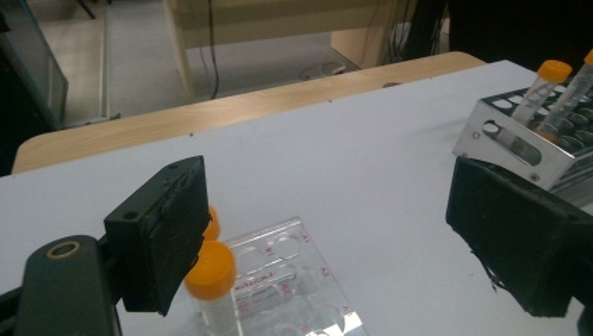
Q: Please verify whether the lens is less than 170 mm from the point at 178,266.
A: yes
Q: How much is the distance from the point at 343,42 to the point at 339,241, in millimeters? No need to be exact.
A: 2118
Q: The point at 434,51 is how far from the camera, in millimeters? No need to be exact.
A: 1490
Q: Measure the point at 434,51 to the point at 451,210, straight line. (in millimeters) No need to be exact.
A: 1638
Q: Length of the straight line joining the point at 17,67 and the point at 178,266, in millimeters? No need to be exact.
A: 1409
